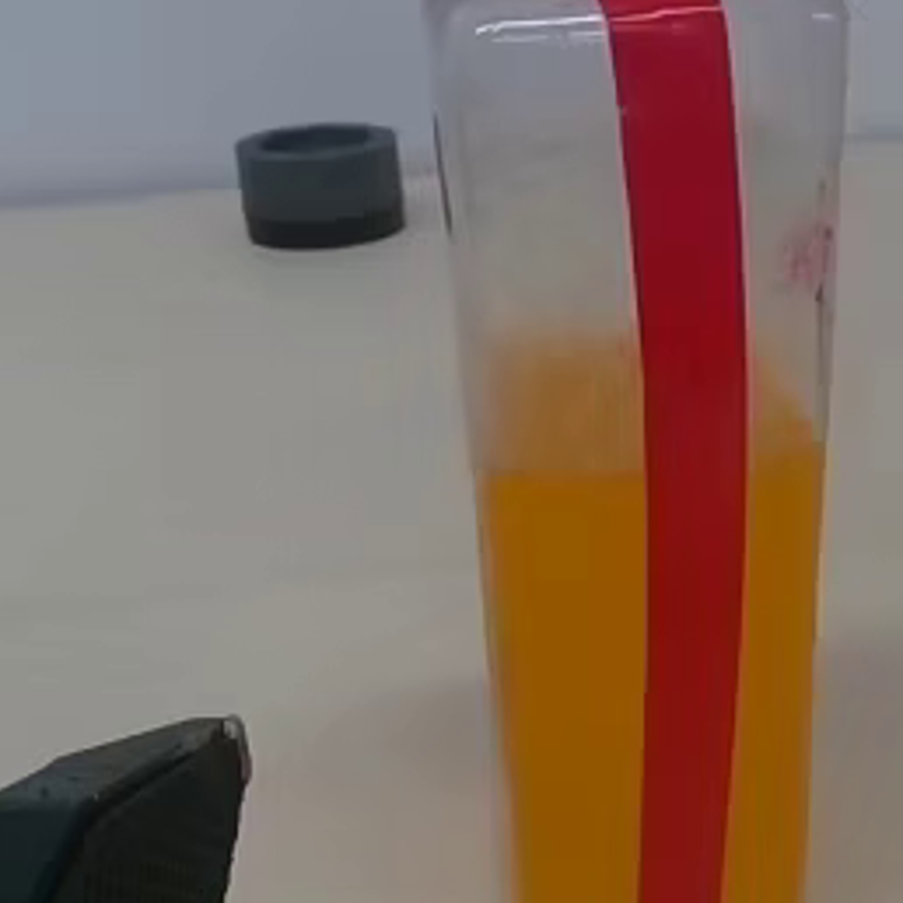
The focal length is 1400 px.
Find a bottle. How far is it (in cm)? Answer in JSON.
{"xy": [638, 50], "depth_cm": 14.5}
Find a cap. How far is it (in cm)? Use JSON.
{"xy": [320, 183], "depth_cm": 54.8}
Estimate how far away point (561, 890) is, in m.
0.201
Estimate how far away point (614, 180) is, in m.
0.152
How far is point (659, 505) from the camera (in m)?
0.171
